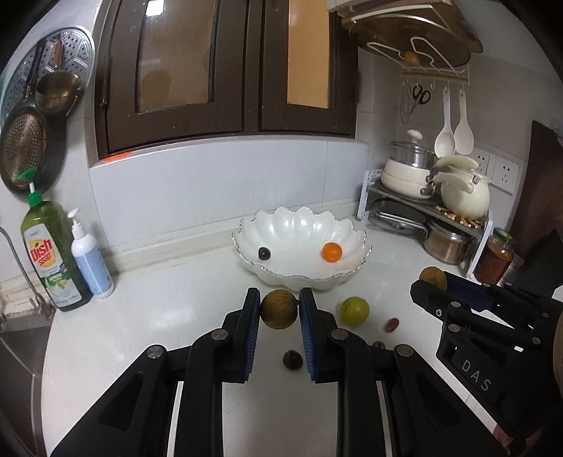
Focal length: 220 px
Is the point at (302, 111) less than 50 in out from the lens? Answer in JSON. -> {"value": true}
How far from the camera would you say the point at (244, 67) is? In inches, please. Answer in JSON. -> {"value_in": 16.2}
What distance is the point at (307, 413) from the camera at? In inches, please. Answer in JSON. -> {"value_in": 7.9}
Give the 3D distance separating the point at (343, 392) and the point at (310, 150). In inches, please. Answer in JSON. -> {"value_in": 22.3}
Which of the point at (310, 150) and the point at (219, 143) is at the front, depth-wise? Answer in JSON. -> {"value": "point at (219, 143)"}
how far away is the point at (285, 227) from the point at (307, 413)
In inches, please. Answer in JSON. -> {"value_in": 16.8}
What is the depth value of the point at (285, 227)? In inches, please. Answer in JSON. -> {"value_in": 21.7}
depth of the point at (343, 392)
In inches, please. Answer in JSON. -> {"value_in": 2.0}
